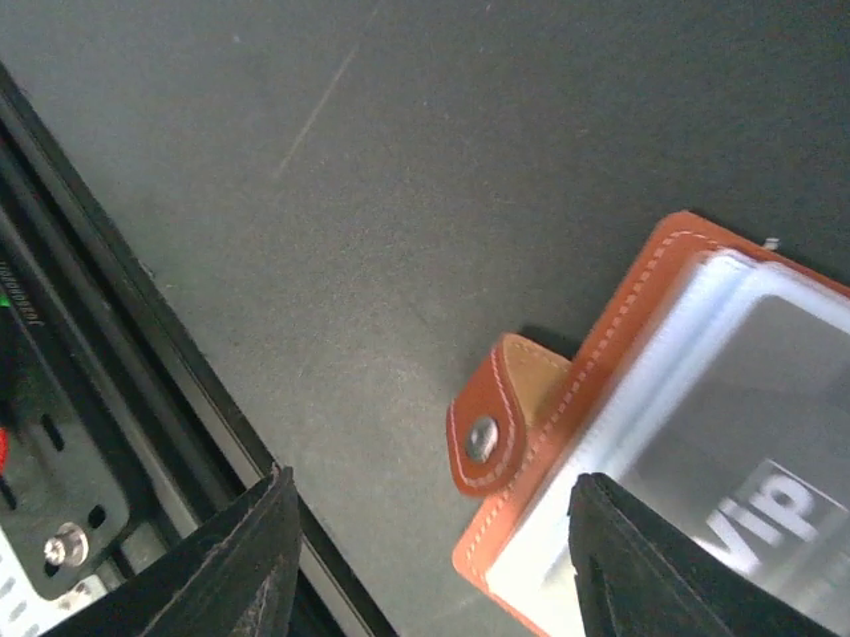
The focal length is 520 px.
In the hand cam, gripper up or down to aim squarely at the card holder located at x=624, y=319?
Up.
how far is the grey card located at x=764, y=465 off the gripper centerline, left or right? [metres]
0.066 metres to the right.
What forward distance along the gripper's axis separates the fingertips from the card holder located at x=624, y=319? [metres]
0.034 metres.
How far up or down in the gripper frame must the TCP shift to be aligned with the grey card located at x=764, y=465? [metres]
0.001 metres up.
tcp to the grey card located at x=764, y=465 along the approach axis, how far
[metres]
0.009 metres.
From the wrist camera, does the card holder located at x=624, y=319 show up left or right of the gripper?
Right.
